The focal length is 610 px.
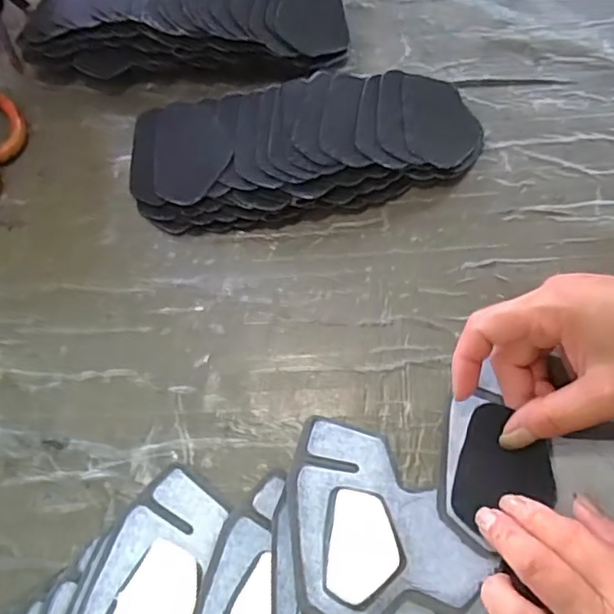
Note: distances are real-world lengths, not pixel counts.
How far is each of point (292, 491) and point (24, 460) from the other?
0.156 m

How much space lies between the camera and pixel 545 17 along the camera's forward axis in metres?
0.443

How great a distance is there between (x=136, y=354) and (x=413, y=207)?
0.639 ft

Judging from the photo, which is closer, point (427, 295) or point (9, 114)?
point (427, 295)

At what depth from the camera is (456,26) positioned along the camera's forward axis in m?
0.443

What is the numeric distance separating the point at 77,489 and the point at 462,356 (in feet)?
0.739

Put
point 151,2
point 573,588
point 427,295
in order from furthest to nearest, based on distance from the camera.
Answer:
point 151,2
point 427,295
point 573,588

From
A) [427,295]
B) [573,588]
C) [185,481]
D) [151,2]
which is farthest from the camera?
[151,2]

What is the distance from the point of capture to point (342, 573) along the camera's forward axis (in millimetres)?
387

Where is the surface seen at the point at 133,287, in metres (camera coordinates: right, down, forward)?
(-0.107, -0.012, 0.388)

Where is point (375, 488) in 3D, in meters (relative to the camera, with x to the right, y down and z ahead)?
(0.037, 0.099, 0.324)

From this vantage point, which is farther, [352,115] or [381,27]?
[381,27]

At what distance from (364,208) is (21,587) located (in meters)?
0.290

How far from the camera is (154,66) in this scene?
428mm

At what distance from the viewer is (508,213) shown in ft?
1.255

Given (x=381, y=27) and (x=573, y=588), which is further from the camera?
(x=381, y=27)

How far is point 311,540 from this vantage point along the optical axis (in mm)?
308

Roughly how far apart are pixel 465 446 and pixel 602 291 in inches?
4.17

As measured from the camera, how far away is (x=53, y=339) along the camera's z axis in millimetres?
378

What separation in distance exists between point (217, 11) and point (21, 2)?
158 millimetres

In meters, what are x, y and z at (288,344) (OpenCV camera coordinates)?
(-0.011, 0.023, 0.366)

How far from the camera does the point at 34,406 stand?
363 millimetres

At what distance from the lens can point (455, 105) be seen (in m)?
0.409
